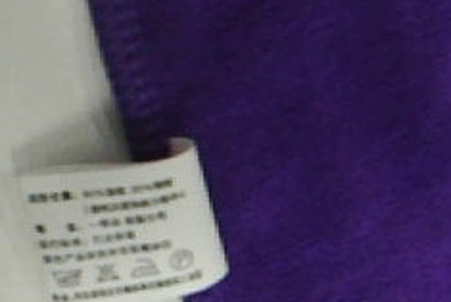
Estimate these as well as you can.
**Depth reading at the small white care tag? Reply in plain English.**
The z-distance from the camera to the small white care tag is 15.1 centimeters.

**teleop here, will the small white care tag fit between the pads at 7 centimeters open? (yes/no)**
Yes.

